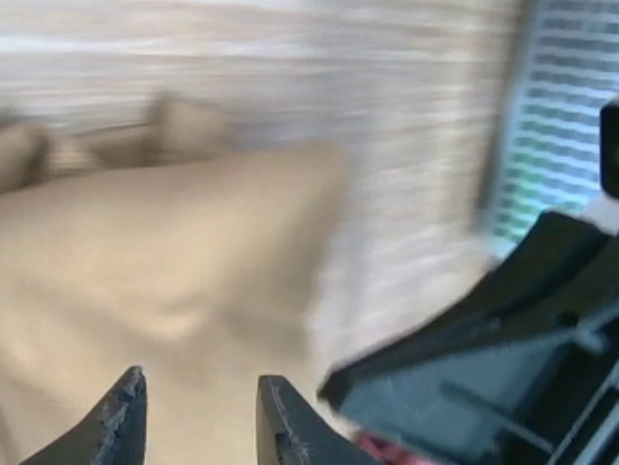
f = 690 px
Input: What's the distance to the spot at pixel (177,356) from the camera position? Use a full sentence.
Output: The spot at pixel (177,356) appears at a camera distance of 231 mm.
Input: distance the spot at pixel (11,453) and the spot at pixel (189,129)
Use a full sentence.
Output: The direct distance between the spot at pixel (11,453) and the spot at pixel (189,129) works out to 125 mm.
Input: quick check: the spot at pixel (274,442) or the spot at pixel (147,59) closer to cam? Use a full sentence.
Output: Weighing the spot at pixel (274,442) against the spot at pixel (147,59) for camera distance, the nearer is the spot at pixel (274,442).
